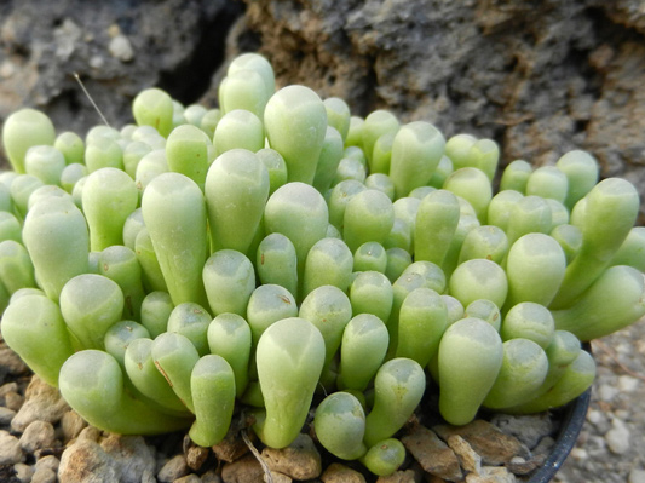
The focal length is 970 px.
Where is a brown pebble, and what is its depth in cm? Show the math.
Location: (487, 441)
Edges: (436, 426), (529, 455)
Size in the image = √((529 - 436)² + (455 - 426)²) = 97 px
Physical size ≈ 1.3 cm
Distance = focal length × physical size / size in the image = 970 × 1.3 / 97 = 13.0 cm
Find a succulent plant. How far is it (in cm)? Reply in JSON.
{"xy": [297, 266], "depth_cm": 13.3}
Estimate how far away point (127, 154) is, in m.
0.150
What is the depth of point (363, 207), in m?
0.134
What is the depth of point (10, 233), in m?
0.147
